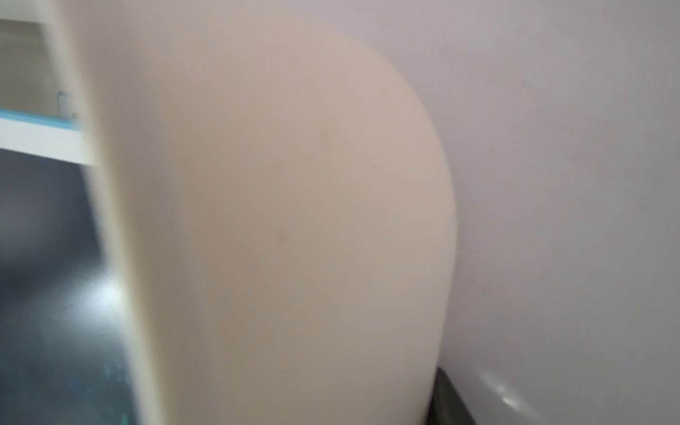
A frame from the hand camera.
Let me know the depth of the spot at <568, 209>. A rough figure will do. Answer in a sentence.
The distance between the lens and the spot at <568, 209> is 70 mm.

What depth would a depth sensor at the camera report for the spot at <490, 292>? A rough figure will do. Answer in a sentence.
The scene depth at the spot at <490, 292> is 84 mm.

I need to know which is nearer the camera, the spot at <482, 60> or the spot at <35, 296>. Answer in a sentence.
Checking the spot at <482, 60> against the spot at <35, 296>, the one with less depth is the spot at <482, 60>.

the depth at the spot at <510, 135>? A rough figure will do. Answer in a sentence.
From the viewpoint of this photo, the spot at <510, 135> is 74 mm away.

